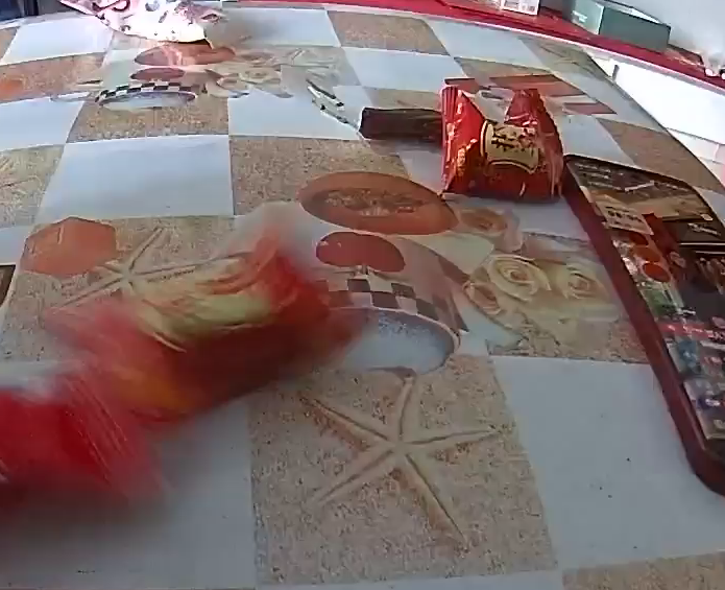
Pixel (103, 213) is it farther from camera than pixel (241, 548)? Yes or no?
yes
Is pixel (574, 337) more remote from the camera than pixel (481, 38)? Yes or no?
no
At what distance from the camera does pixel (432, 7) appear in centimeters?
The depth is 153.0 cm.
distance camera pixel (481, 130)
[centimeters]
The depth is 23.6 cm.
